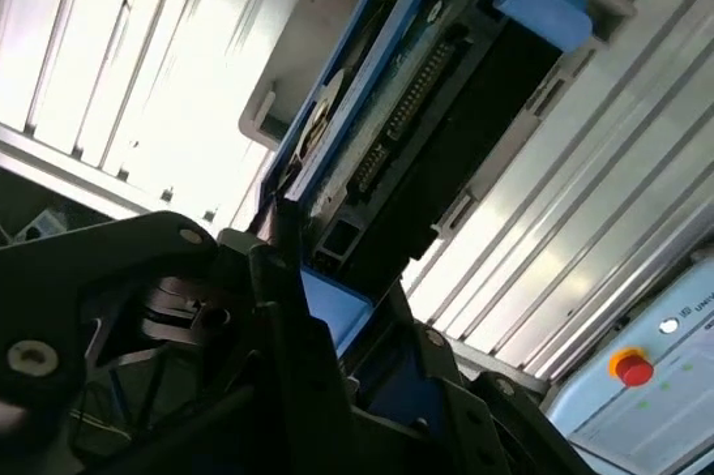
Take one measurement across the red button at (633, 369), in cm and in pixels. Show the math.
Real size ≈ 2.8 cm
Edges: (622, 358), (645, 381)
Size in pixels = √((645 - 622)² + (381 - 358)²) = 33 px
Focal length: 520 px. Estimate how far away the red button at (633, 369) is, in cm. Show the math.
Depth = focal length · real size / size in pixels = 520 · 2.8 / 33 = 44.1 cm
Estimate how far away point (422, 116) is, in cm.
11.3
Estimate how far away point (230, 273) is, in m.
0.11
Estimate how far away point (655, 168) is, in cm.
44.0
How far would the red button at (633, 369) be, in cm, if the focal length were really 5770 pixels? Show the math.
Depth = focal length · real size / size in pixels = 5770 · 2.8 / 33 = 489.6 cm
